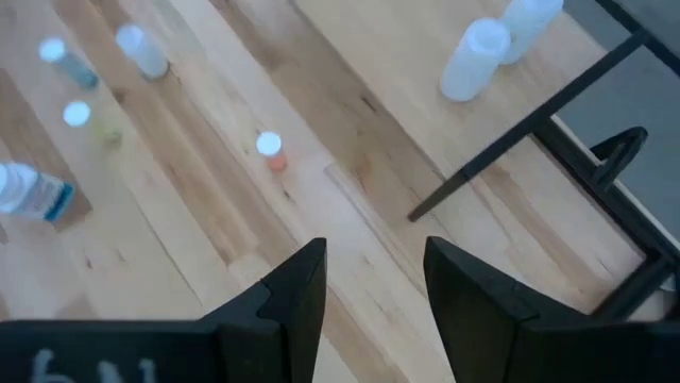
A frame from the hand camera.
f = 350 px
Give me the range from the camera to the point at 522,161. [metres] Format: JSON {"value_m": 0.438}
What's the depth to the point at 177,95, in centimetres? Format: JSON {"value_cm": 44.2}
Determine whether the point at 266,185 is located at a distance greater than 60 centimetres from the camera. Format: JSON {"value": false}
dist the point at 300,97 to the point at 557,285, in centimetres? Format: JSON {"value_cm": 38.6}
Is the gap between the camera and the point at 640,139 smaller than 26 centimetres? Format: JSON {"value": false}
